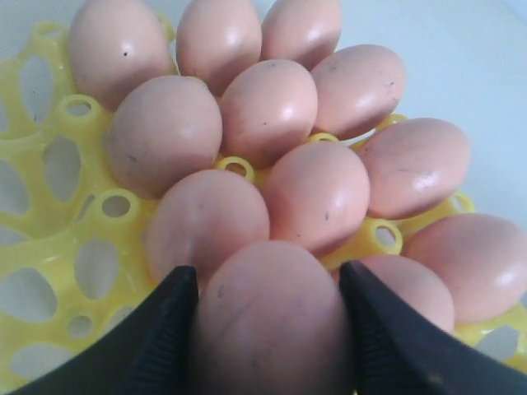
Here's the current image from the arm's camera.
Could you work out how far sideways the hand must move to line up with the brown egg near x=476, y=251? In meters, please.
0.080m right.

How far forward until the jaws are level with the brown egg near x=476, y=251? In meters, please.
0.034m.

